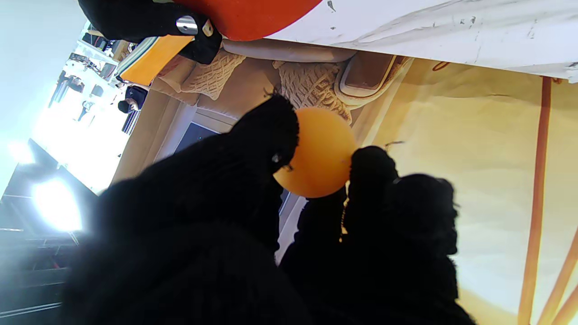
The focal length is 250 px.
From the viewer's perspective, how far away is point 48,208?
3.75 metres

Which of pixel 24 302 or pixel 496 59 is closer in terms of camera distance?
pixel 496 59

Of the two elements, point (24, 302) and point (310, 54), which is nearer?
point (310, 54)

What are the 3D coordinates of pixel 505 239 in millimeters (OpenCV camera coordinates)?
(335, 115, 374)

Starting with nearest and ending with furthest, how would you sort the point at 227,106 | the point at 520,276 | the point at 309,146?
the point at 309,146 → the point at 520,276 → the point at 227,106

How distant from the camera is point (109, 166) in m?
3.96

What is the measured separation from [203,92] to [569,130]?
0.90m

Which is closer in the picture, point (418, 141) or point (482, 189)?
point (482, 189)

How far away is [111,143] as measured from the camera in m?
3.97

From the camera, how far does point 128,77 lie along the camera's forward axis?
0.24m

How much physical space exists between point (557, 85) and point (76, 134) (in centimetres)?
531.3

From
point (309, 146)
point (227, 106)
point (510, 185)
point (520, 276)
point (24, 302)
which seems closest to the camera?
point (309, 146)

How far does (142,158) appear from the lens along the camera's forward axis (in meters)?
0.94

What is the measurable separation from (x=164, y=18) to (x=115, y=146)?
4619 millimetres

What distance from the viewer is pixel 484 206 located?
39.7 centimetres

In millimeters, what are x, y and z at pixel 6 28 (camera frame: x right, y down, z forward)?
(-947, -460, 804)

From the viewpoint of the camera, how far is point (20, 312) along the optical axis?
7.969 feet

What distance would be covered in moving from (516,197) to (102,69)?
130.73 inches

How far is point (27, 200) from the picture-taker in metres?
3.62

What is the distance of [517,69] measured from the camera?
1.187 ft

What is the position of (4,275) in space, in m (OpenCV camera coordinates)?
(-2.866, 1.114, 2.423)

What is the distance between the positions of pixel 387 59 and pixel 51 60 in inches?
48.20

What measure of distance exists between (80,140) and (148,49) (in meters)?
5.10
